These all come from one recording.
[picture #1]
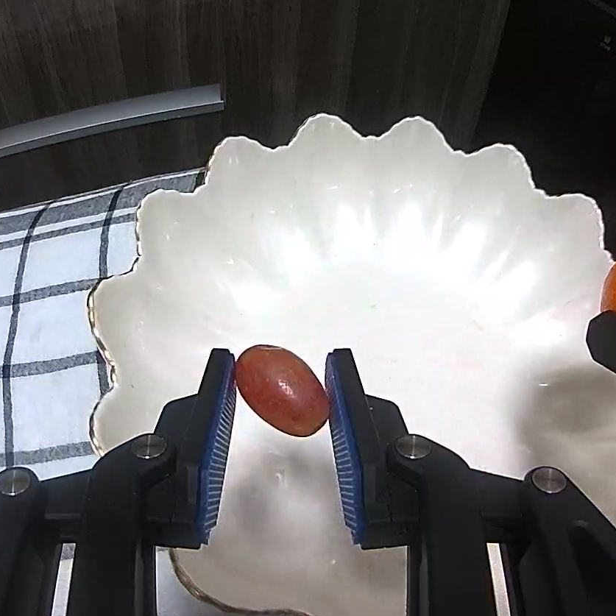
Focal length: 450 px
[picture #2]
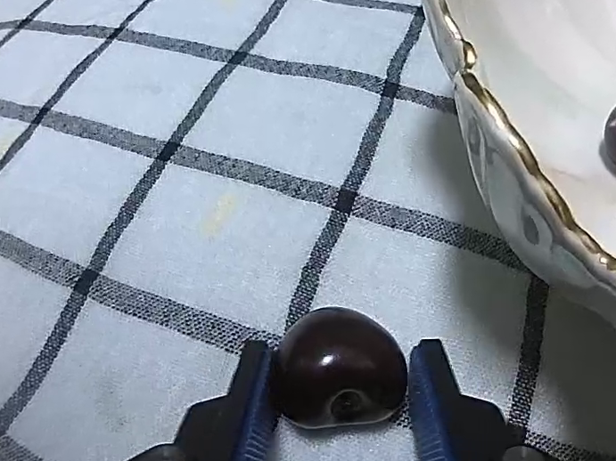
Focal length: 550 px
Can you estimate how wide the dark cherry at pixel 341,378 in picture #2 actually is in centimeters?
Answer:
Something like 2.9cm.
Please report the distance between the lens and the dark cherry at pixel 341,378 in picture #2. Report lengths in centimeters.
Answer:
Maybe 10.8cm.
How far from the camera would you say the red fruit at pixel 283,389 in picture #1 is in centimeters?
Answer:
Somewhere near 11.2cm.
